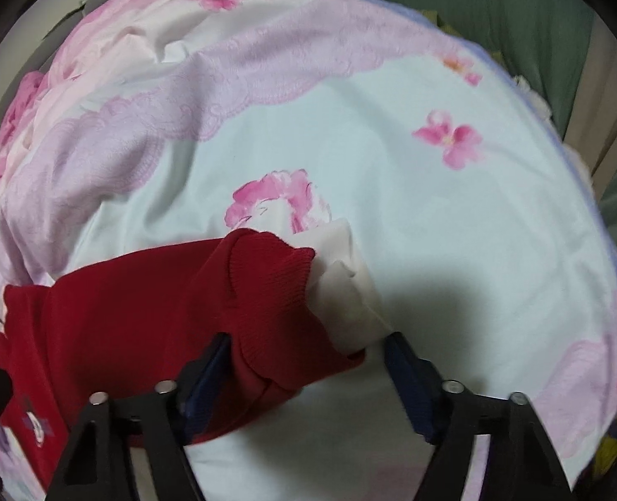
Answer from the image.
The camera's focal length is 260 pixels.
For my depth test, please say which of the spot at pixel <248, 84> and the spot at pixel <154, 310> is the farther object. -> spot at pixel <248, 84>
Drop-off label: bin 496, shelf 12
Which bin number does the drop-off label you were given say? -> Bin 496
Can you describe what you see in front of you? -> A red garment with a ribbed cuff lies on pale fabric printed with pink flowers and lilac lace-like patterns, and some white cloth pokes out of the cuff. The black jaws of my gripper are open on either side of the cuff end. Green and beige fabric is visible in the upper right corner.
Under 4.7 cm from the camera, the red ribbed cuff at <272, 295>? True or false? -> False
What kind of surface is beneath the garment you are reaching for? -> Pale floral-print fabric, like bedding
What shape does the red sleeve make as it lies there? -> It is a long, tube-like shape with a bunched, folded end.
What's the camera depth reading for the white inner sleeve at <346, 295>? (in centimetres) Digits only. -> 9.8
